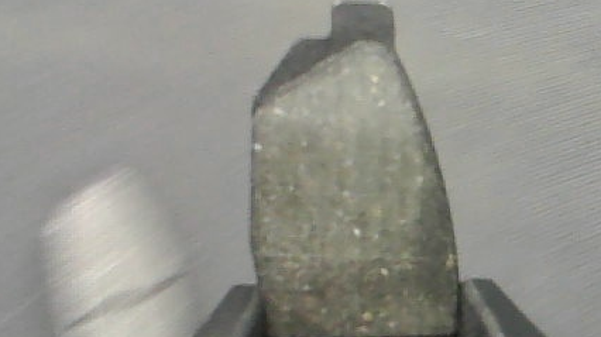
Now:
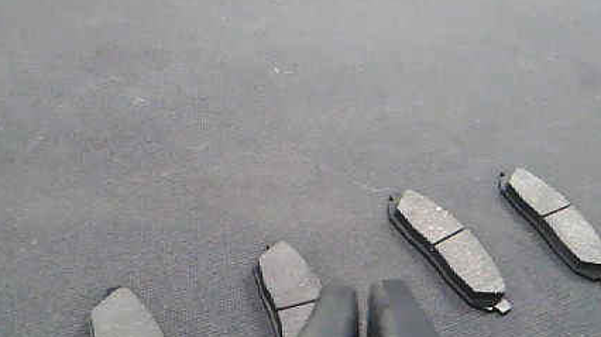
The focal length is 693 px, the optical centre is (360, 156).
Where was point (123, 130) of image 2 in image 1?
out of view
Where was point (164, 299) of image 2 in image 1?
[175, 188]
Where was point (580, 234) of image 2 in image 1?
out of view
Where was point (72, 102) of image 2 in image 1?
out of view
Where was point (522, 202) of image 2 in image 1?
out of view
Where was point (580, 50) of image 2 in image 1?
out of view
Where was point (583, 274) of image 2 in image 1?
out of view
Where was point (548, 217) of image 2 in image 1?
out of view
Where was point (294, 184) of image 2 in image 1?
hidden
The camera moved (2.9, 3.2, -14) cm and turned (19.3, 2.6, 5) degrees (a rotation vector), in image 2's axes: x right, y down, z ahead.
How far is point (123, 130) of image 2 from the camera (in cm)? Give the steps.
In image 1: out of view, so can't triangulate
Estimated depth ≈ 50.3 cm
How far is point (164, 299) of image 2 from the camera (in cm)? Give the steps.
In image 1: (175, 188)
Lens distortion: small
Without the rotation = (175, 188) rotated by (-19.3, -2.6, -5) degrees = (139, 457)
Parallax in y = 457 - 299 = 158 px
Pixels from centre = 457 - 156 = 301 px
Depth = (focal length · move down - pixels from centre · move ahead) / parallax = (693 · 3.2 - 301 · (-14)) / 158 = (2217.6 - (-4214)) / 158 = 6431.6 / 158 = 40.7 cm
